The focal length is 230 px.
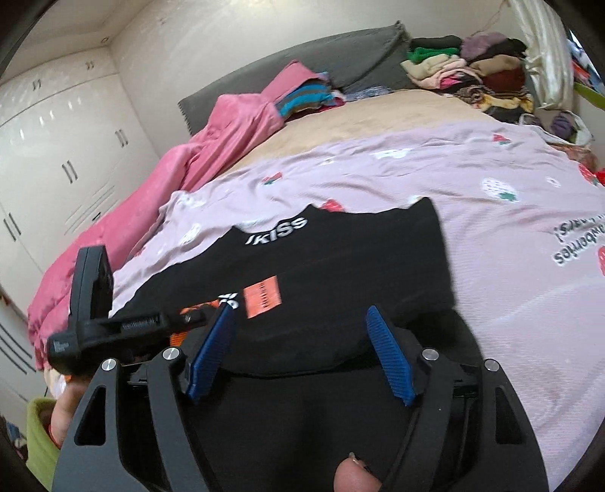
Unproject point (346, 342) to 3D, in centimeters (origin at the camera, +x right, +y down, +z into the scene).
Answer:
(3.8, 7.8, 17.9)

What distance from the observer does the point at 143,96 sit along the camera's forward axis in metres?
1.805

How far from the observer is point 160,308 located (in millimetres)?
300

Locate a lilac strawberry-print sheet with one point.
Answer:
[491,211]

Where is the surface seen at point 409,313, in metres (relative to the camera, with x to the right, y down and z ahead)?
(0.091, 0.054, 0.174)

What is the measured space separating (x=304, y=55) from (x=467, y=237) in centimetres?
198.3

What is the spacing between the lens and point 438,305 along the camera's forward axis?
168 millimetres

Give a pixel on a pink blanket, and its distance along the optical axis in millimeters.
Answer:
[212,144], 999 millimeters

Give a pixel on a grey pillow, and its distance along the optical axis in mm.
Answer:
[321, 56], 1397 mm

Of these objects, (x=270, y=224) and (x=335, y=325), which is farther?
(x=270, y=224)

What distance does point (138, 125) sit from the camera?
6.602ft

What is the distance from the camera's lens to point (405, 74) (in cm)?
131.9

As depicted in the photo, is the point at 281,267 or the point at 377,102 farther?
the point at 377,102

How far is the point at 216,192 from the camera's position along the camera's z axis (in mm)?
660

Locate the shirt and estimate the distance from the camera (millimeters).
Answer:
[340,257], 260 millimeters

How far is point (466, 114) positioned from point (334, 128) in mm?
548

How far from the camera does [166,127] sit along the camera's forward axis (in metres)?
2.077

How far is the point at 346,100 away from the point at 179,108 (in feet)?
5.821

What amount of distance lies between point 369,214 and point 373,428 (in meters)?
0.259

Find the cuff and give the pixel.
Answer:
(196, 304)

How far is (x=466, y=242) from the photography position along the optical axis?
21.7 centimetres

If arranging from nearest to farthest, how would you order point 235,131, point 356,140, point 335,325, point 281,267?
1. point 335,325
2. point 281,267
3. point 356,140
4. point 235,131
